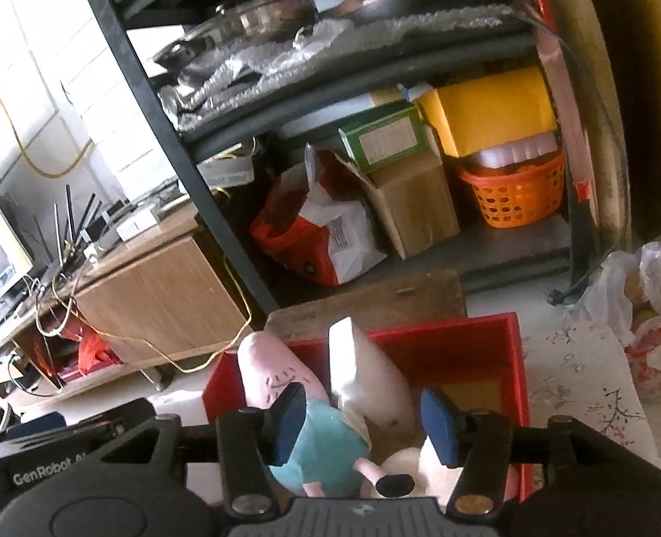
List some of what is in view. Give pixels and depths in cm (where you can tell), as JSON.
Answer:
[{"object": "bin", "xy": [461, 343], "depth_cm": 27.2}, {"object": "pig", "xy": [279, 384]}]

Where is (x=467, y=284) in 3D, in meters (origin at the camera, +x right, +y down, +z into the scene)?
(0.224, 0.024, 0.592)

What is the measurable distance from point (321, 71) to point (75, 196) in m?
0.908

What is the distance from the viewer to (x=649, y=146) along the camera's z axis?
1.616ft

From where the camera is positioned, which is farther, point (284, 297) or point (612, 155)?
point (284, 297)

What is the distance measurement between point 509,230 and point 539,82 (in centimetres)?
27.3

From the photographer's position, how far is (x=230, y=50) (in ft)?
1.400

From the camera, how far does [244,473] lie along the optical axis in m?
0.063

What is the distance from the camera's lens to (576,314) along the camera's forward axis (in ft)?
1.616

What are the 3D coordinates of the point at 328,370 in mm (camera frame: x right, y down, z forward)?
(-2, 85, 309)

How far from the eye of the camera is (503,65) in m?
0.455

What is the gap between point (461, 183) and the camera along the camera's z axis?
628 mm

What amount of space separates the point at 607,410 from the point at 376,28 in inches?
17.69

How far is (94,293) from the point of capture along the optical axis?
26.44 inches

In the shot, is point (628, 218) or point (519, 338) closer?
point (519, 338)

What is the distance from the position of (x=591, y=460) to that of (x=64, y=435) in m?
0.180

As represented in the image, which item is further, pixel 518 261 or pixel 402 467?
pixel 518 261

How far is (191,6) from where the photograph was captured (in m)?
0.573
